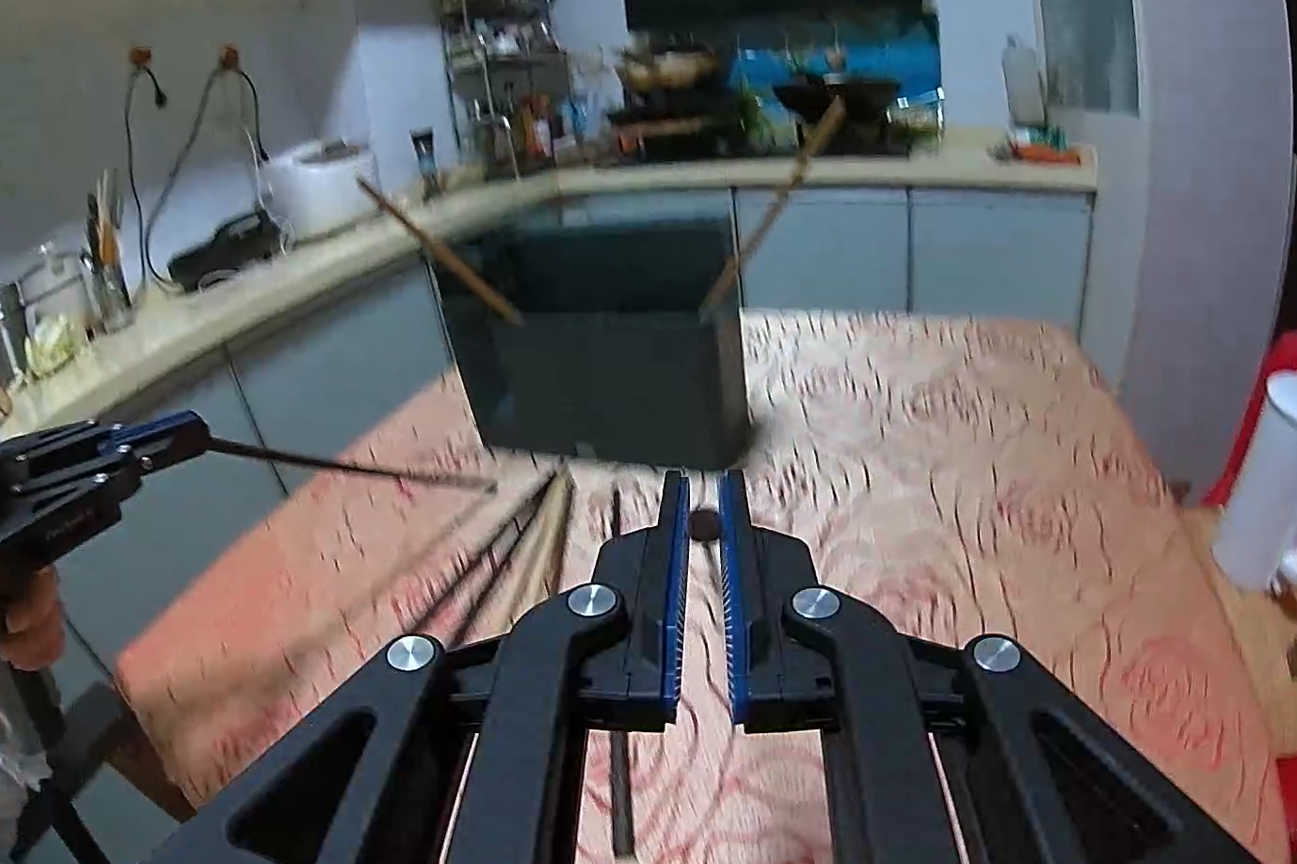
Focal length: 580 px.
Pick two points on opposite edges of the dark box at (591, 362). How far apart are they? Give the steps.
Actual size ≈ 16.3 cm
Opposite edges: (588, 225), (594, 456)
Size in the image = sqrt((594 - 588)^2 + (456 - 225)^2) = 231 px
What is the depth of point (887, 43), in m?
1.405
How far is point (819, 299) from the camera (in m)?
1.219
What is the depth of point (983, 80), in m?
1.356
